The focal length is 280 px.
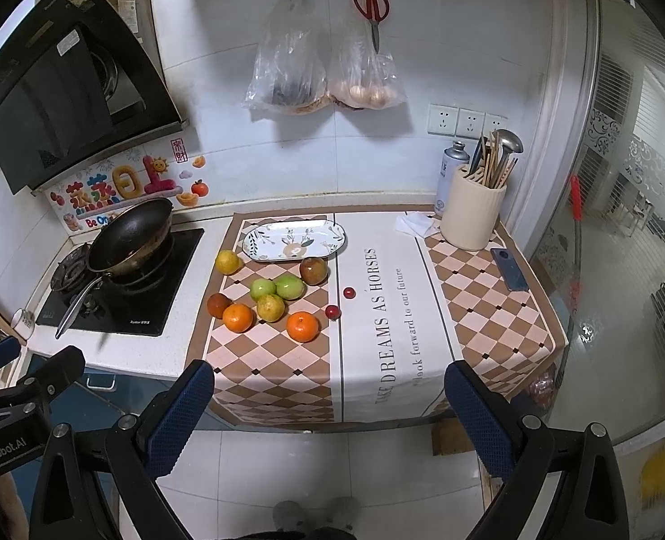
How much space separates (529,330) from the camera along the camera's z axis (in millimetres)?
534

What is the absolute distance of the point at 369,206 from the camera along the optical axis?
34.82 inches

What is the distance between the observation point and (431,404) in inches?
24.39

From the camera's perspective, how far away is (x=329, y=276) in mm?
680

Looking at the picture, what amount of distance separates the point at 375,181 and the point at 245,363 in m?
0.646

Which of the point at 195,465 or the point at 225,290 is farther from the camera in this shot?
the point at 195,465

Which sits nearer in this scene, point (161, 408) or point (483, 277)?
point (161, 408)

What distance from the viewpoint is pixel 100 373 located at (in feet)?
1.715

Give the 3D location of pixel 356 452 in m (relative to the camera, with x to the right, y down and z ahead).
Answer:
(0.108, 0.791, 1.019)

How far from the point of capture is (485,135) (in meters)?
0.694

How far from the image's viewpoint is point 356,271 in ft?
2.255

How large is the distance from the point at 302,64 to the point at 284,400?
0.739 meters

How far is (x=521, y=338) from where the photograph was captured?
522 millimetres

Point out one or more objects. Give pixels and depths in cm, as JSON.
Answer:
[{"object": "black pan", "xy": [131, 235], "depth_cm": 72.5}, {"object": "empty oval patterned plate", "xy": [294, 240], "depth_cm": 76.8}, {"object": "cream utensil holder", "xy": [473, 217], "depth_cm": 65.3}]

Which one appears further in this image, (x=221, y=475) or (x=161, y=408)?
(x=221, y=475)

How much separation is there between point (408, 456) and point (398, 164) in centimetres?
116.3

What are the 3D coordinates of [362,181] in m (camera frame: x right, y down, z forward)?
(0.095, -0.279, 0.841)

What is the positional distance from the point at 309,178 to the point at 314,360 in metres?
0.552
